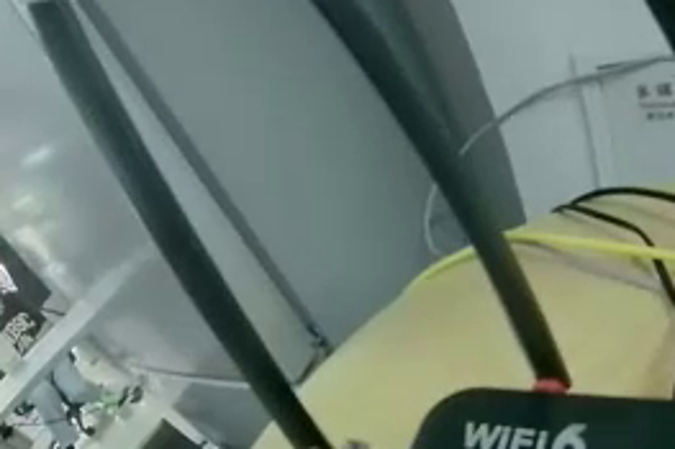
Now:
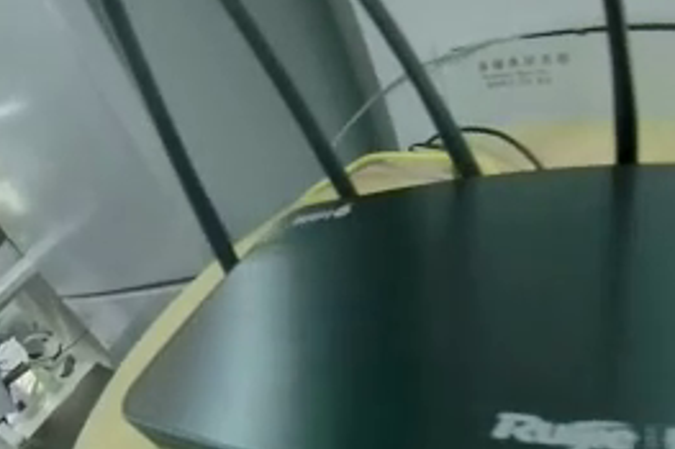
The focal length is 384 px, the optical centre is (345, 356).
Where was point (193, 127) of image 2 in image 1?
[260, 188]
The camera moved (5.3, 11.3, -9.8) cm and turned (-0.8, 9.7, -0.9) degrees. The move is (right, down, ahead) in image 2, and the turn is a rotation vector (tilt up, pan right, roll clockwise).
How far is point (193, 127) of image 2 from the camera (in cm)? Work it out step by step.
Match in image 1: (260, 188)
Lens distortion: too large to triangulate
Depth ≈ 37.5 cm
